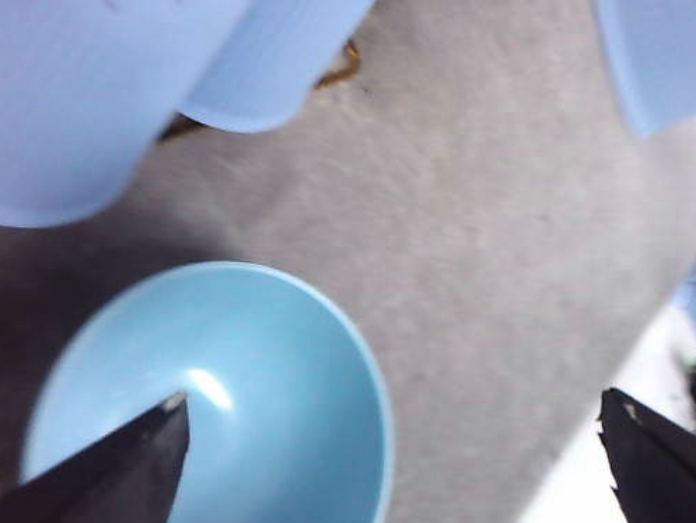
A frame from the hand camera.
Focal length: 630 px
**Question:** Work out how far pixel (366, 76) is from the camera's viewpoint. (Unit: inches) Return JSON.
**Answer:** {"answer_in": 14.6}

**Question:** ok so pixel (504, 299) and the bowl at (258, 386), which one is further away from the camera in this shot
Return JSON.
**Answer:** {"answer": "pixel (504, 299)"}

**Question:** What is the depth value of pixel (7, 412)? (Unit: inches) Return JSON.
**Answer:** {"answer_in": 8.7}

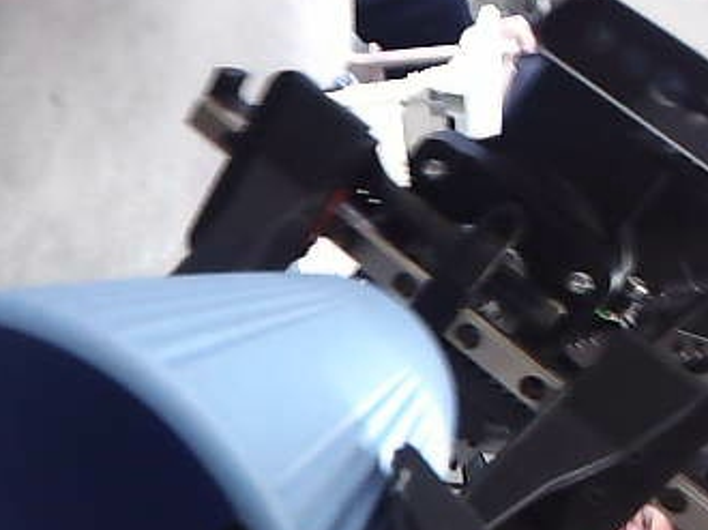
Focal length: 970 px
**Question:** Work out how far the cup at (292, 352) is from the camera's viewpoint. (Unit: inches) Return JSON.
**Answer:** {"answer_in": 4.3}

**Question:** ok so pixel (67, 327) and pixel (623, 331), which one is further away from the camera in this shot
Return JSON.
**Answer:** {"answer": "pixel (623, 331)"}

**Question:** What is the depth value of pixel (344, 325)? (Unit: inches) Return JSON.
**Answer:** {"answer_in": 5.3}

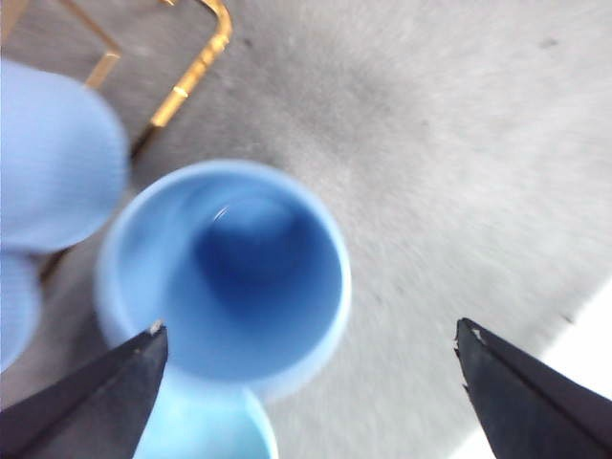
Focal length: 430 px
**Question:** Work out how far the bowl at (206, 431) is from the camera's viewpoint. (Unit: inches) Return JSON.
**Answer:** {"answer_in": 10.2}

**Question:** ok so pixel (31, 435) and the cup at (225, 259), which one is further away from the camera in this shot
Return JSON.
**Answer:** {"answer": "cup at (225, 259)"}

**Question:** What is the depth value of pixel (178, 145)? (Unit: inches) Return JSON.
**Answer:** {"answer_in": 9.7}

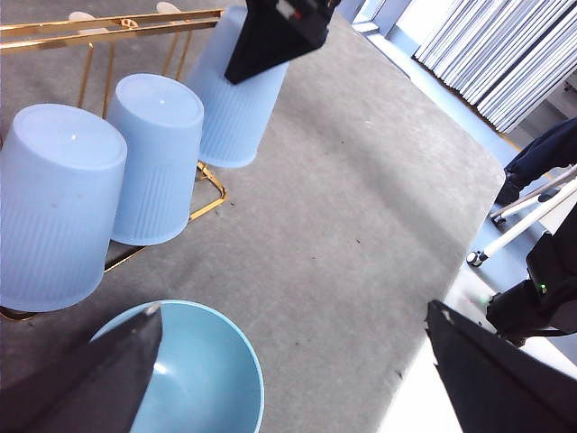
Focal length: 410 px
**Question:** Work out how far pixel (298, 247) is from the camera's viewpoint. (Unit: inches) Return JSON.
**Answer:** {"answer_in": 18.2}

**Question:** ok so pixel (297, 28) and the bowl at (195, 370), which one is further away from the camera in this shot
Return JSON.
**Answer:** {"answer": "bowl at (195, 370)"}

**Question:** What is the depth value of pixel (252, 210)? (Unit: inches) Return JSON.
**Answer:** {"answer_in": 18.2}

